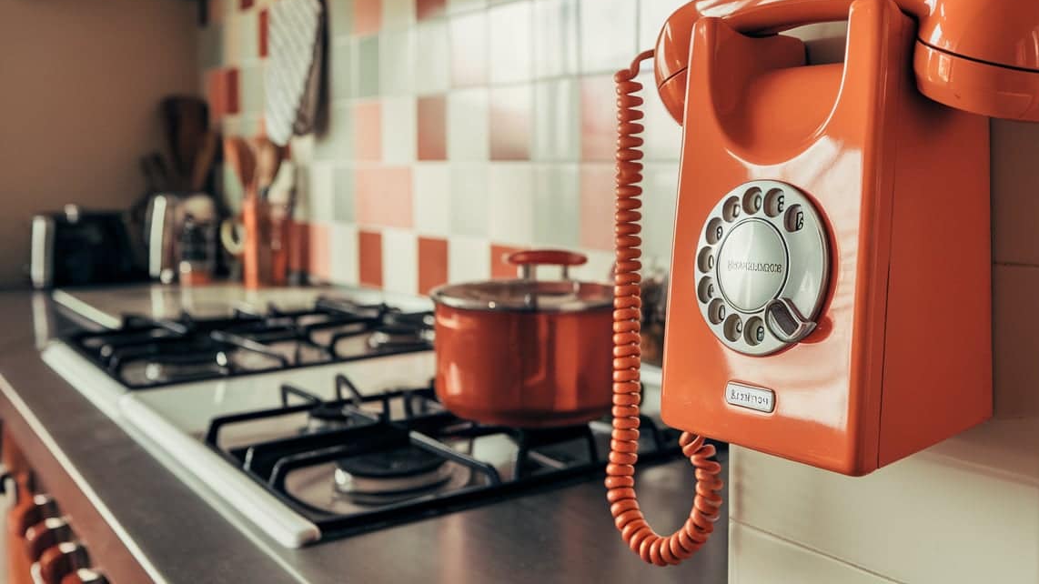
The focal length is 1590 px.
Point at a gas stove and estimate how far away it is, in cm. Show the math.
Position in the image: (320, 416)
Edges: (48, 363), (673, 458)
Apparent size = √((673 − 48)² + (458 − 363)²) = 632 px
True size ≈ 59.0 cm
Depth = focal length × true size / apparent size = 1590 × 59.0 / 632 = 148.4 cm
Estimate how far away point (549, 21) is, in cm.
184.4
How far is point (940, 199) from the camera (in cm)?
87.4
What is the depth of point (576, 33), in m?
1.791
